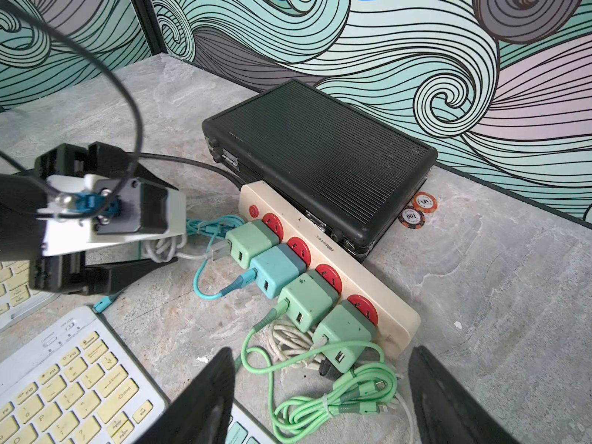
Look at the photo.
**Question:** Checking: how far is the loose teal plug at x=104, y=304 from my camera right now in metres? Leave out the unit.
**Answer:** 0.259

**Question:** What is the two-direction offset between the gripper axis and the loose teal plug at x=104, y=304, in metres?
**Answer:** left 0.223 / down 0.101

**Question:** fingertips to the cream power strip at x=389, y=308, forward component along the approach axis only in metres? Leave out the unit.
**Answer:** 0.118

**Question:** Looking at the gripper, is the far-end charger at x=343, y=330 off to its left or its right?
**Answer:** right

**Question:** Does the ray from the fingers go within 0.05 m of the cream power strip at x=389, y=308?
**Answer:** no

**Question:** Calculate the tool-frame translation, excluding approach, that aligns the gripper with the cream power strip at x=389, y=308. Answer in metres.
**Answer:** right 0.068 / down 0.090

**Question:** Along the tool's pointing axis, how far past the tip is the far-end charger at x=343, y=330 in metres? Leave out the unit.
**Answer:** 0.094

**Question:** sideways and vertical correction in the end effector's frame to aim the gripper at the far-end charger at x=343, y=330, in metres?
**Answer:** right 0.022 / down 0.092

